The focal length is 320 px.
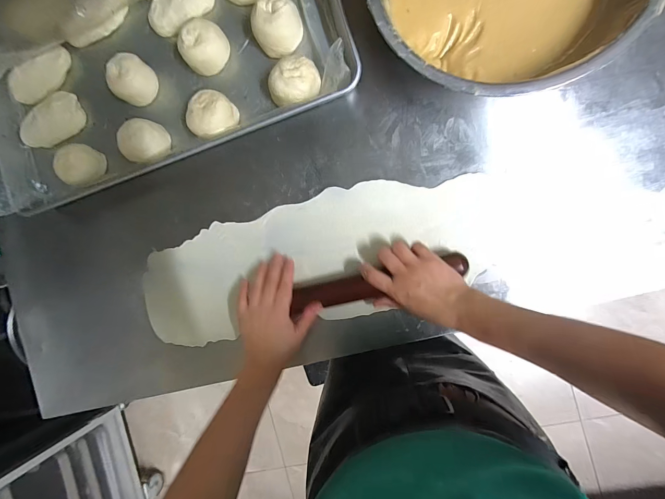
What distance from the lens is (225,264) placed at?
0.516m

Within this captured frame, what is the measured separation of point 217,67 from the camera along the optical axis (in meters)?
0.489

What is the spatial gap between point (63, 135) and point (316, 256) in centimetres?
46.7

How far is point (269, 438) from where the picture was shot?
148.7cm

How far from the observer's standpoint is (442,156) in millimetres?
455

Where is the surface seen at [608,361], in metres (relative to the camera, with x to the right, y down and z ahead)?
(0.238, 0.096, 0.275)

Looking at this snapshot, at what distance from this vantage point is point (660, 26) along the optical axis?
1.301 feet

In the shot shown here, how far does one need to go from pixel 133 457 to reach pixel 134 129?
1655mm

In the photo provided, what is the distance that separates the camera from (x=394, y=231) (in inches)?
18.32

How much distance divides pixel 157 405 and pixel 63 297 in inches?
51.17

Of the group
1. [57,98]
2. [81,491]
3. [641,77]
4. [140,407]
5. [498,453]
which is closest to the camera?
[498,453]

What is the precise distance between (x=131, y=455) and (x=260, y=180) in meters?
1.649

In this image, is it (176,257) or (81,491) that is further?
(81,491)

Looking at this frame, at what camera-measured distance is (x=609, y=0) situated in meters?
0.378

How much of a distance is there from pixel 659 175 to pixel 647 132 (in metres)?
0.058

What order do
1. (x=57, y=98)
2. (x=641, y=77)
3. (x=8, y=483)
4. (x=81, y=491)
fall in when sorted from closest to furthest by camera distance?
1. (x=641, y=77)
2. (x=57, y=98)
3. (x=8, y=483)
4. (x=81, y=491)

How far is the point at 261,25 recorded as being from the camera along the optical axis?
44.2 centimetres

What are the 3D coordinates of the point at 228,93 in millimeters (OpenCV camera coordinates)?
(-164, -246, 507)

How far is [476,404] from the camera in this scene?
0.383m

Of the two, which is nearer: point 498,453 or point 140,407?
point 498,453

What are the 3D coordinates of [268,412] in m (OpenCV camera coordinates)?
(-0.288, 0.741, 1.456)

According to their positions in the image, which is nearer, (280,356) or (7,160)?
(280,356)

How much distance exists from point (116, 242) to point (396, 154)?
621 mm
